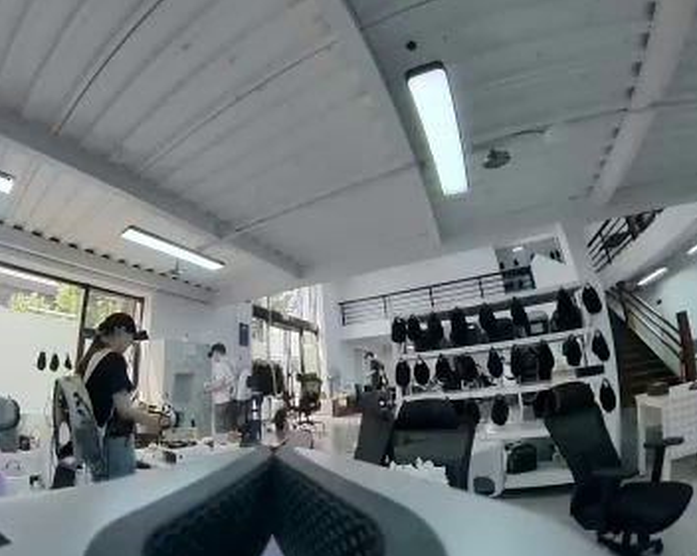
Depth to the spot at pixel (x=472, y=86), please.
182.4 cm
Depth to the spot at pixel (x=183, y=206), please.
247.8 cm
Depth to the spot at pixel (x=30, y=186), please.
170.3 cm
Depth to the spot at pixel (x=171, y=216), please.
235.4 cm
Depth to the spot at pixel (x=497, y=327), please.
282.0 cm
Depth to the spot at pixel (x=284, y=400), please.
575.6 cm
